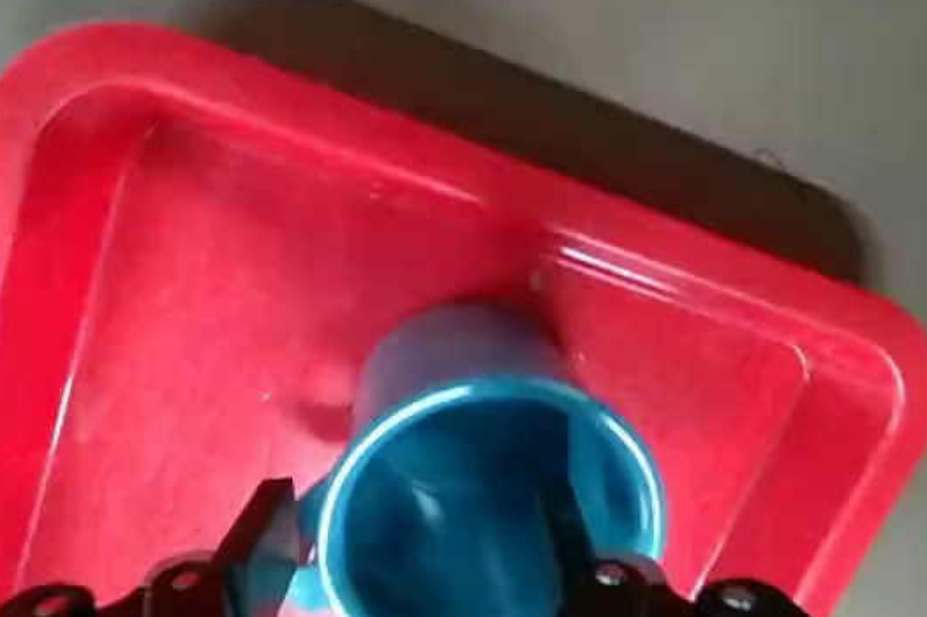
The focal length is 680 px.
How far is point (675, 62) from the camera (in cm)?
19.4
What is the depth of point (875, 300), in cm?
18.5
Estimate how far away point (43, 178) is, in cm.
15.6
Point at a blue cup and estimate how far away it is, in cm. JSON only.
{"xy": [437, 564], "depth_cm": 17.6}
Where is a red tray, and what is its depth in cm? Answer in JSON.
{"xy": [194, 230], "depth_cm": 19.1}
